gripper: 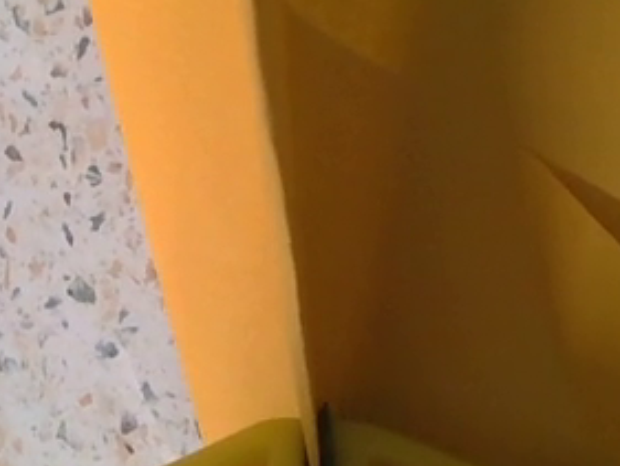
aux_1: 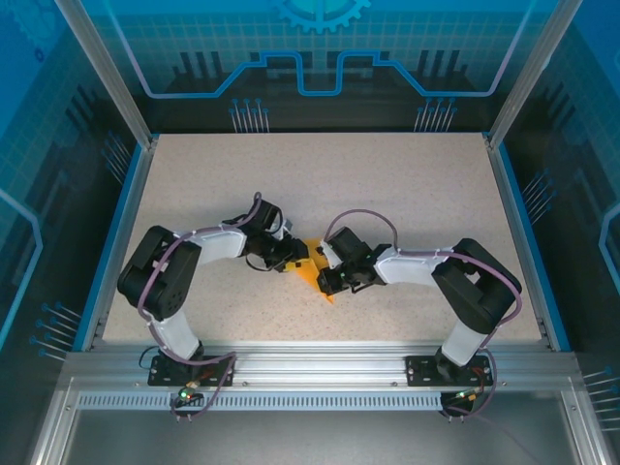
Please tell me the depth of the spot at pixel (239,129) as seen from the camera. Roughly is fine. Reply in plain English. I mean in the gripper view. 10 cm.
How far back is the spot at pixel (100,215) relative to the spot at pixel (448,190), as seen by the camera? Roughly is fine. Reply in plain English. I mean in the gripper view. 2 cm behind.
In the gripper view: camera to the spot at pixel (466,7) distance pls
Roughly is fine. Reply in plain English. Roughly 8 cm from the viewpoint.
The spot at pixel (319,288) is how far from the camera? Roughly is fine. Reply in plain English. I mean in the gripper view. Its depth is about 9 cm.
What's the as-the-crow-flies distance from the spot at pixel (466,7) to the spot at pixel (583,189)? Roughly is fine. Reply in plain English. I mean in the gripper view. I get 2 cm.
